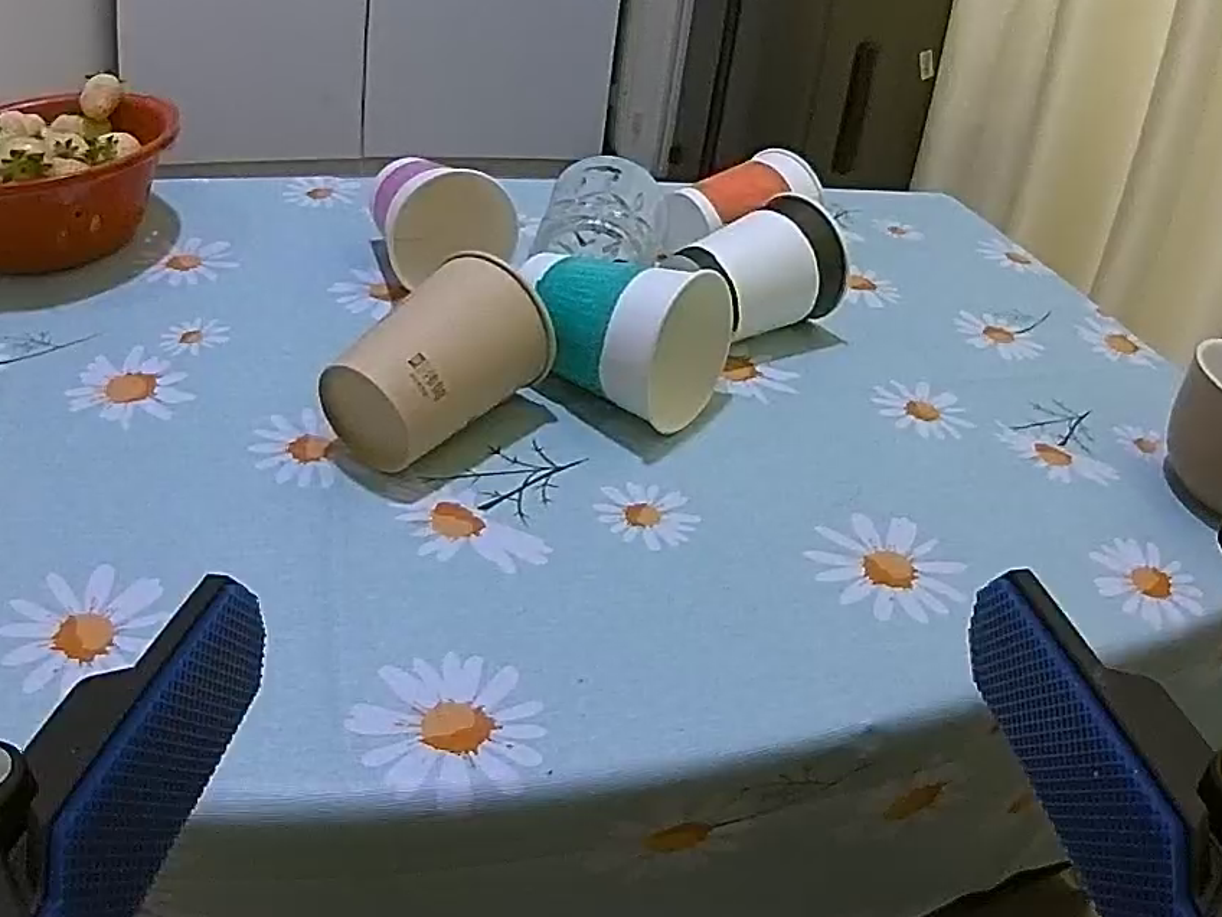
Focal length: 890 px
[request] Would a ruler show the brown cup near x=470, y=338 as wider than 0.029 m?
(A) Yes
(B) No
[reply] A
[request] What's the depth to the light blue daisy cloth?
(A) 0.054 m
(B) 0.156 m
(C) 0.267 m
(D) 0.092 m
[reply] C
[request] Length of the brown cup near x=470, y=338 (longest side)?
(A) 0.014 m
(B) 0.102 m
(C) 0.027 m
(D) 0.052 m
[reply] B
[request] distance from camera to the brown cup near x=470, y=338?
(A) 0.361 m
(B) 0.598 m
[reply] A
